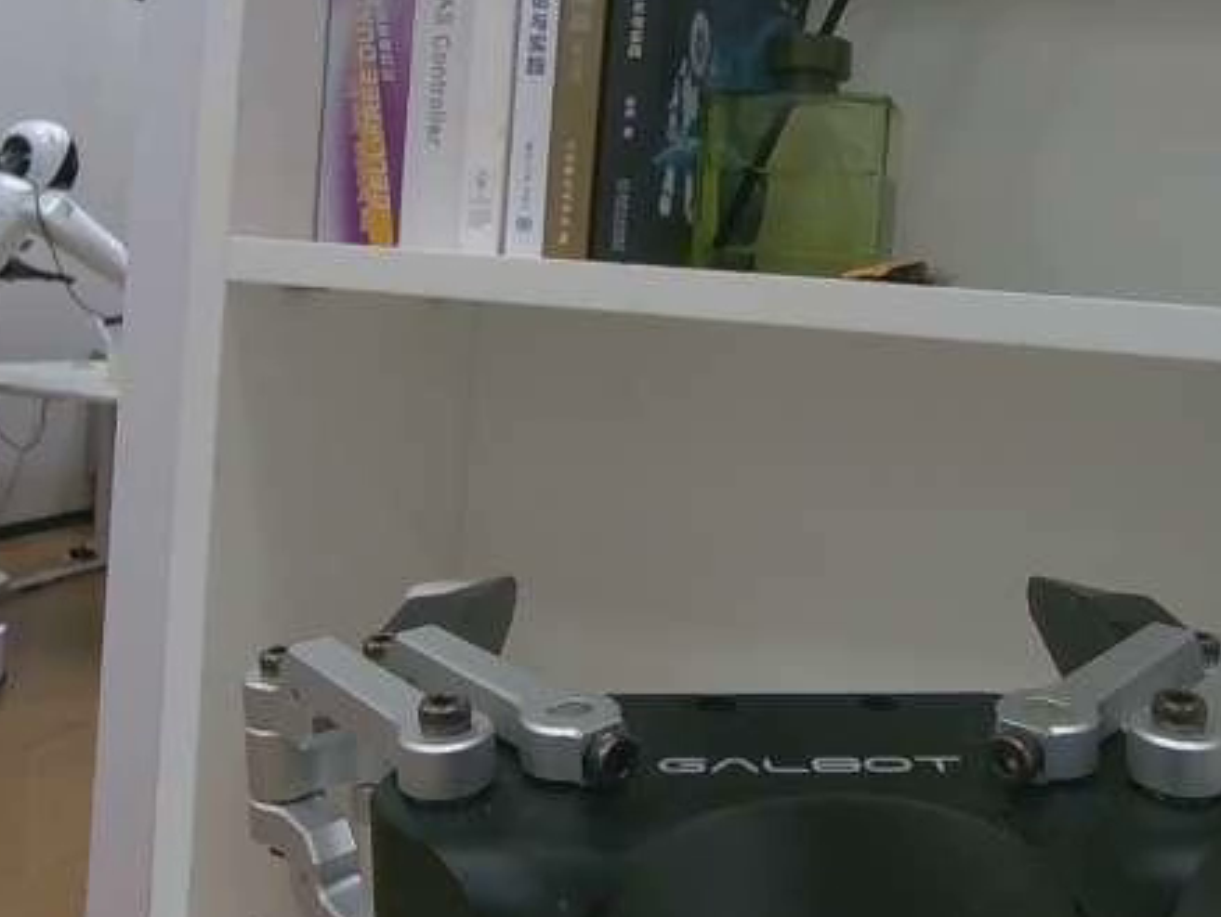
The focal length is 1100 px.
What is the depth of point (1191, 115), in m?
0.576
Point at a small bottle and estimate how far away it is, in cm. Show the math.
Pixel: (798, 157)
Endpoints: (702, 147), (894, 161)
Span in the image = sqrt((894 - 702)**2 + (161 - 147)**2) = 193 px
True span ~ 8.8 cm
Depth = focal length * true span / span in the image = 1100 * 8.8 / 193 = 50.2 cm
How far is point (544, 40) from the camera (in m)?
0.461
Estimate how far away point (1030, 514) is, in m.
0.596
